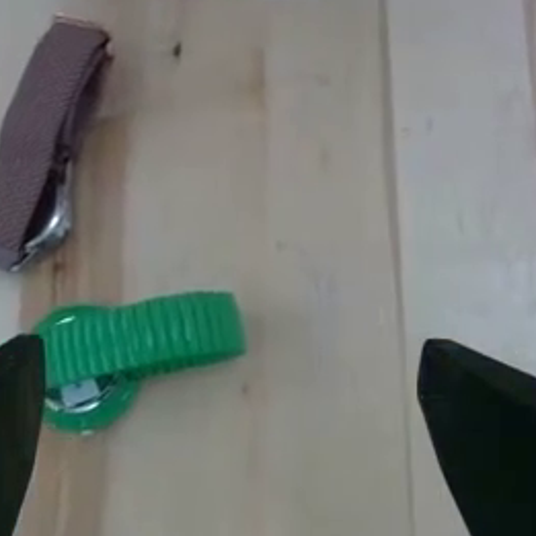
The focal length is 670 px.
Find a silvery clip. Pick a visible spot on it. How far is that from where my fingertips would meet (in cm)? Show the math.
Where the fingertips would meet: pixel (236, 366), depth ≈ 10.9 cm
Silvery clip: pixel (31, 146), depth ≈ 23.5 cm
Ahead = object depth − fingertip depth = 23.5 − 10.9 = 12.6 cm
Right of the fingertips ≈ -6.0 cm
Down from the fingertips ≈ -5.6 cm
Distance = √(ahead² + right² + down²) = √(12.6² + (-6.0)² + (-5.6)²) = 15.0 cm
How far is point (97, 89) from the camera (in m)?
0.252
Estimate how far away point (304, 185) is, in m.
0.228
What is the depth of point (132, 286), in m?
0.236
